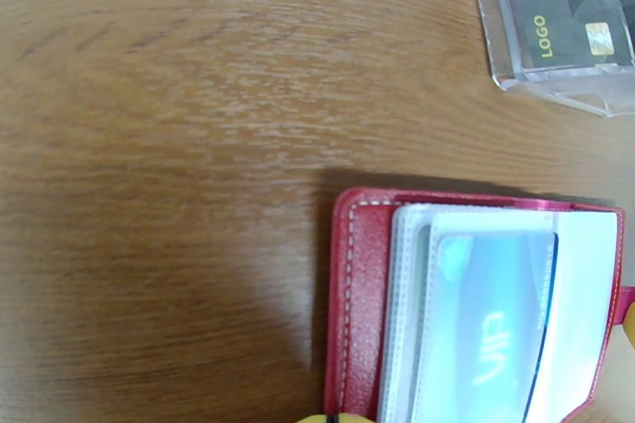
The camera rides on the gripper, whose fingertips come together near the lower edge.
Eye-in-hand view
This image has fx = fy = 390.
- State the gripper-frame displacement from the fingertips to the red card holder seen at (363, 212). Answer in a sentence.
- The move is 0.3 cm to the right, 5.0 cm up and 1.9 cm forward.
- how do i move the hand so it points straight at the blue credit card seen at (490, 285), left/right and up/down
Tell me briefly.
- Roughly 3.7 cm to the right and 2.9 cm up.
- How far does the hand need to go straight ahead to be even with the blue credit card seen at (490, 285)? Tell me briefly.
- About 2.0 cm along the axis.
